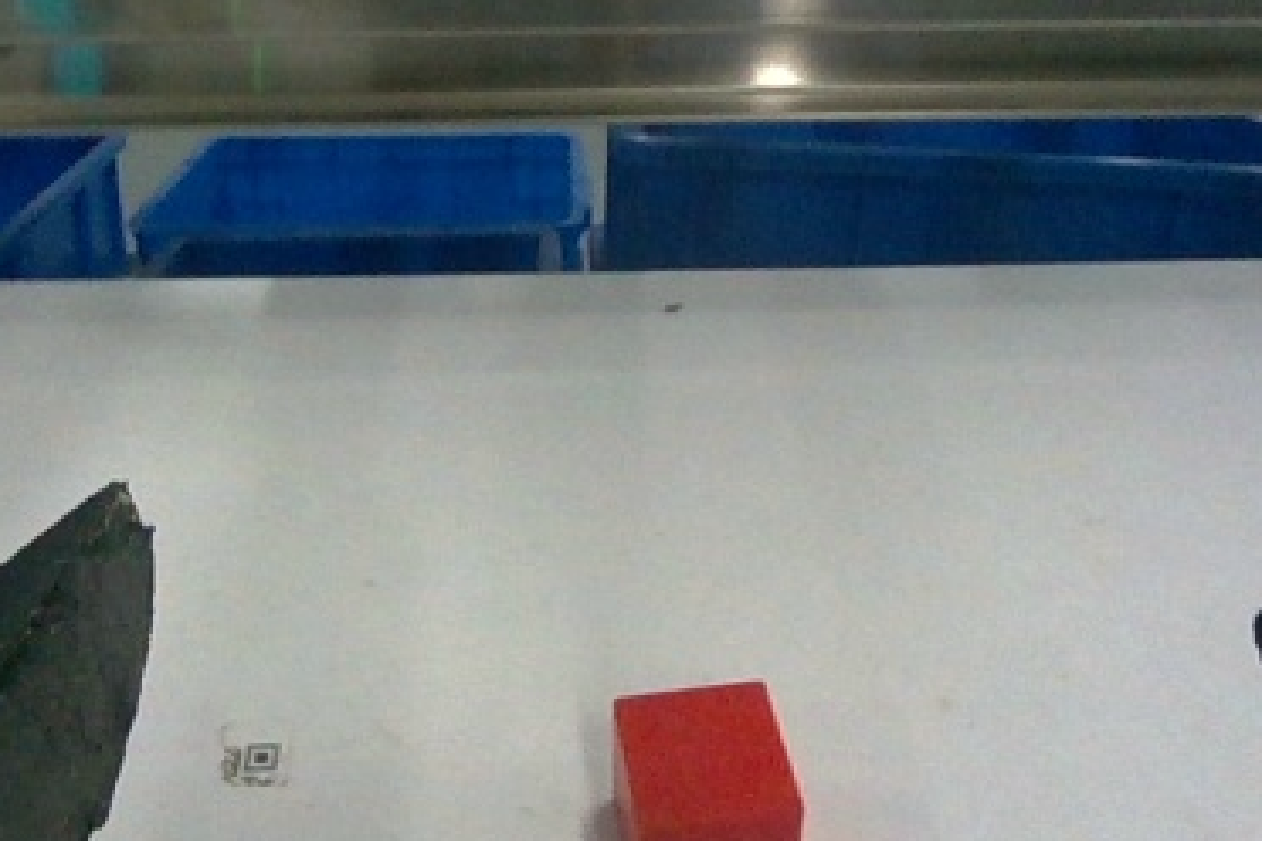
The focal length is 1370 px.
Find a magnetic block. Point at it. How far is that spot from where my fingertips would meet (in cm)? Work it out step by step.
Where the fingertips would meet: pixel (712, 555), depth ≈ 10.1 cm
Magnetic block: pixel (700, 802), depth ≈ 28.3 cm
Forward = object depth - fingertip depth = 28.3 - 10.1 = 18.2 cm
Right of the fingertips ≈ 1.4 cm
Down from the fingertips ≈ 9.3 cm
Distance = √(forward² + right² + down²) = √(18.2² + 1.4² + 9.3²) = 20.5 cm
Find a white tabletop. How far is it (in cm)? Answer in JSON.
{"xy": [1002, 415], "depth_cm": 46.3}
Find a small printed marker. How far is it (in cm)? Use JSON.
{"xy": [256, 761], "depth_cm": 33.8}
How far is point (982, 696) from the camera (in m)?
0.355
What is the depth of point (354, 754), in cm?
34.0
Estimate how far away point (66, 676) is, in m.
0.084
